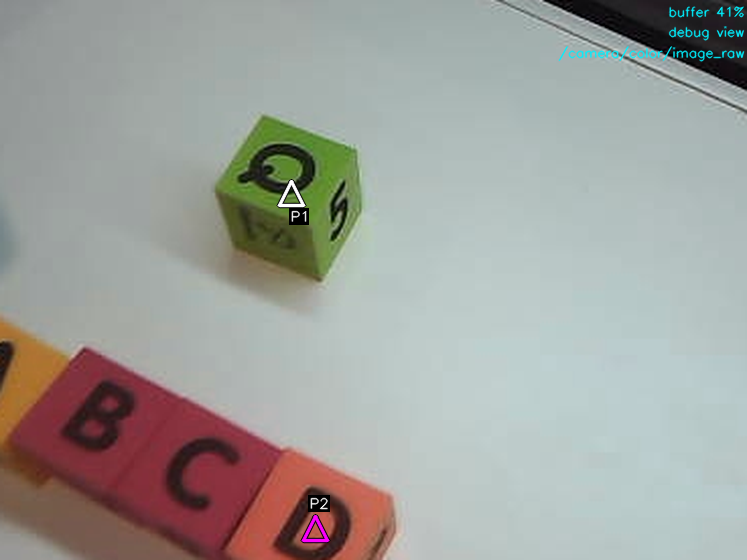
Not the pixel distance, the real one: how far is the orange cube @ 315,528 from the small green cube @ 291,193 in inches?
6.5

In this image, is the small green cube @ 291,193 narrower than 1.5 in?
no

